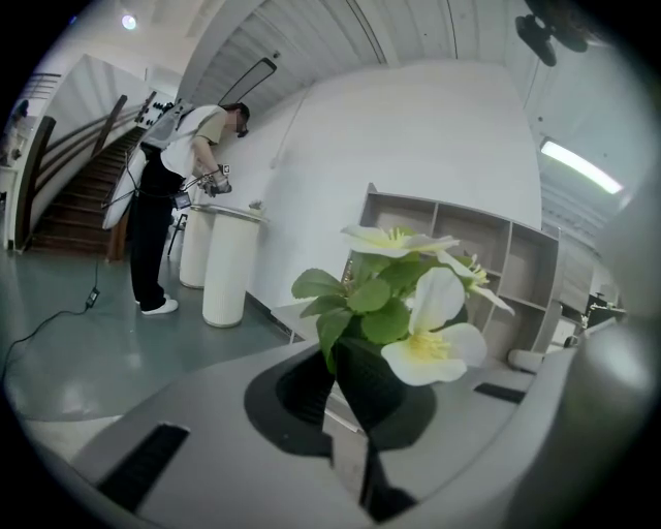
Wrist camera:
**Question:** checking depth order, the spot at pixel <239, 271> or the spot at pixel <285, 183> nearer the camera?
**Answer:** That's the spot at pixel <239, 271>.

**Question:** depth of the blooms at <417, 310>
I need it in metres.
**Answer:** Maybe 0.064 metres.

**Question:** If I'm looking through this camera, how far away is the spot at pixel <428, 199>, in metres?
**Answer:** Looks like 0.546 metres.

